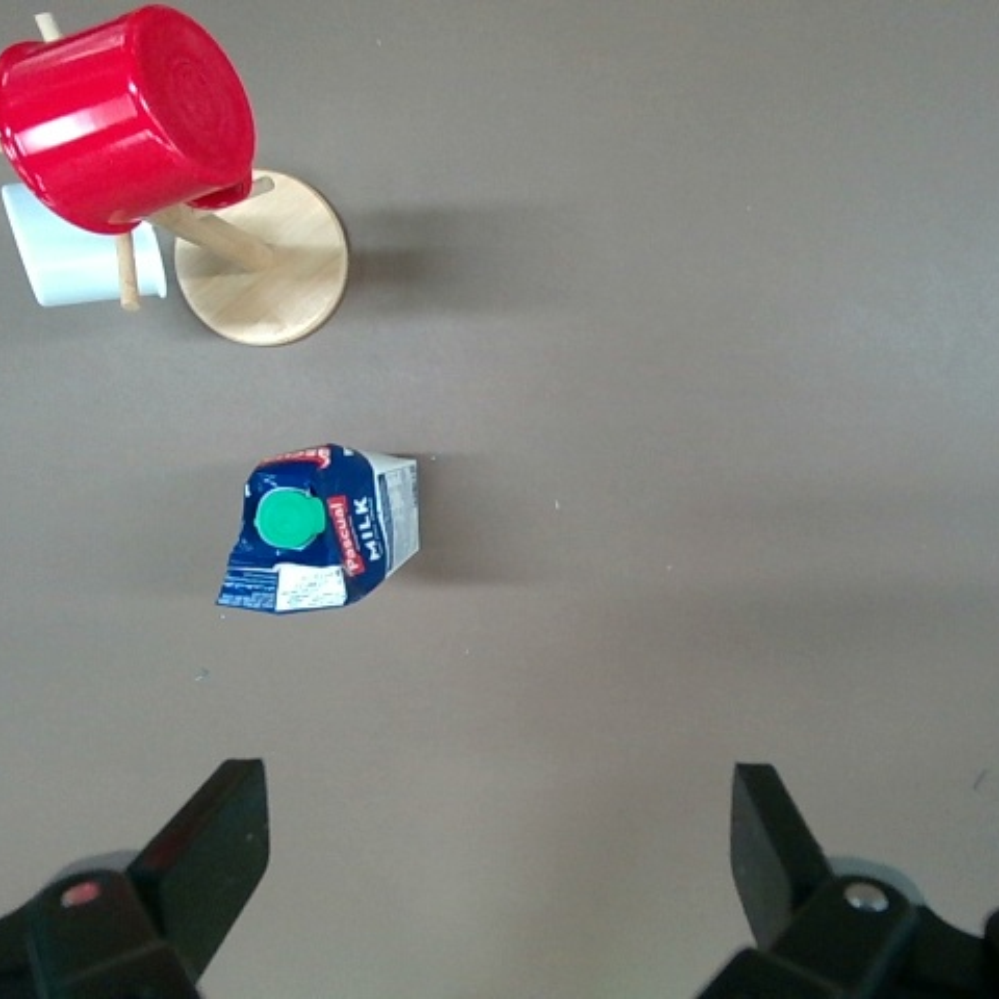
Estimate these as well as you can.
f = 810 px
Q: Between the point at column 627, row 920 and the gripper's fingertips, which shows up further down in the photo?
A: In the photo, the point at column 627, row 920 appears further down.
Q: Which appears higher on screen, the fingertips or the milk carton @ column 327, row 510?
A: In the photo, the milk carton @ column 327, row 510 appears higher than the fingertips.
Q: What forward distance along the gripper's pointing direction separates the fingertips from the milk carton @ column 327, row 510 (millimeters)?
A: Approximately 282 mm.
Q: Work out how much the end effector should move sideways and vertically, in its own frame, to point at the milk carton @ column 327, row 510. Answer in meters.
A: Move 0.112 m to the left and 0.036 m up.
